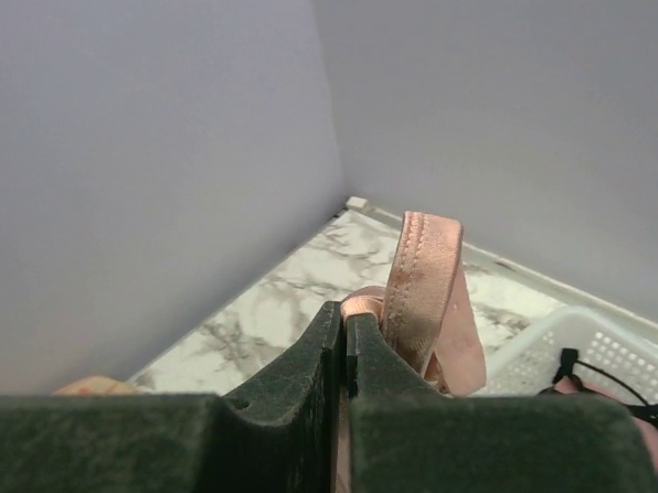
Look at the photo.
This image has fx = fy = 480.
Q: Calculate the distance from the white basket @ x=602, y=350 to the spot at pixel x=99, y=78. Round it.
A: 67 cm
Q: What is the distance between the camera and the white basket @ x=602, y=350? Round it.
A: 54 cm
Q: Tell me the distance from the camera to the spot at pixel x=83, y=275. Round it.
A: 66 cm
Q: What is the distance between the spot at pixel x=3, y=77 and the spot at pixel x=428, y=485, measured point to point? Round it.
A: 62 cm
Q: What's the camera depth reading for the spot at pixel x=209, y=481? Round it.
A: 4 cm
